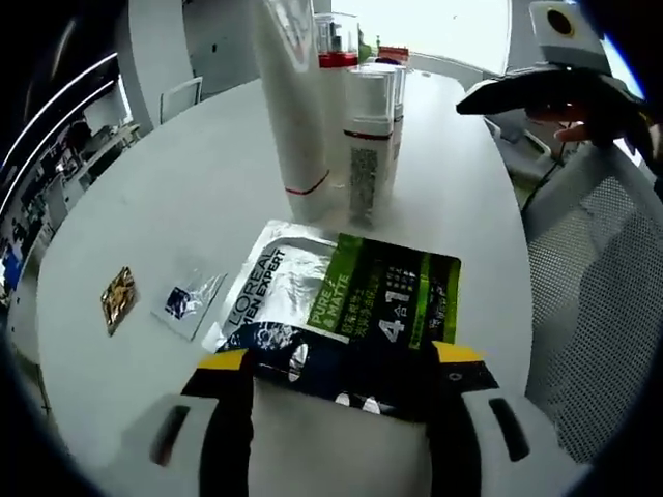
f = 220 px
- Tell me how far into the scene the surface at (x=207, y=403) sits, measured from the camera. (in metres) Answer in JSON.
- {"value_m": 0.053}
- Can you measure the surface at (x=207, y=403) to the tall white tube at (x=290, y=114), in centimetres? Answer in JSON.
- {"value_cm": 15.0}
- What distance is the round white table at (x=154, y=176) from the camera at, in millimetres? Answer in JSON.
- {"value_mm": 286}
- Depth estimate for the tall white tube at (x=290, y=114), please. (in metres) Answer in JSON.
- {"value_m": 0.112}
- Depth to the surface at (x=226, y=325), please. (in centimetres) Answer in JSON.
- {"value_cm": 13.0}
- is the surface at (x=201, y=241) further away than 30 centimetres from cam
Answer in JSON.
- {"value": false}
